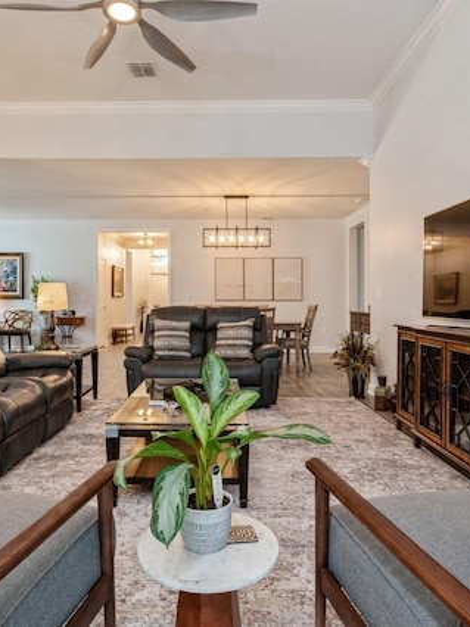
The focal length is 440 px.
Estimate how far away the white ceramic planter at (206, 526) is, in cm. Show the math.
Edge pixels: (191, 490), (191, 552)
Physical size ≈ 14.9 cm
Size in the image = 552 − 490 = 62 px
Distance = focal length × physical size / size in the image = 440 × 14.9 / 62 = 105.7 cm
